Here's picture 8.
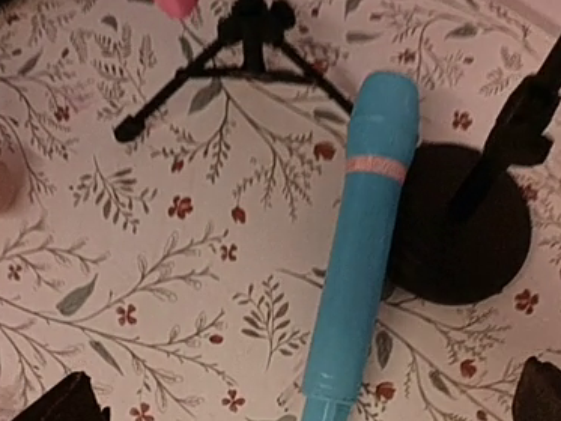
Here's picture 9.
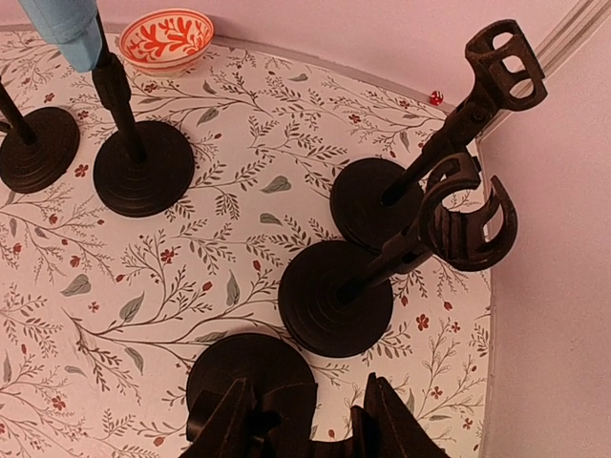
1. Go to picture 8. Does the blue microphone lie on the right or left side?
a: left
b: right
b
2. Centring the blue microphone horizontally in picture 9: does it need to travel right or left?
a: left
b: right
b
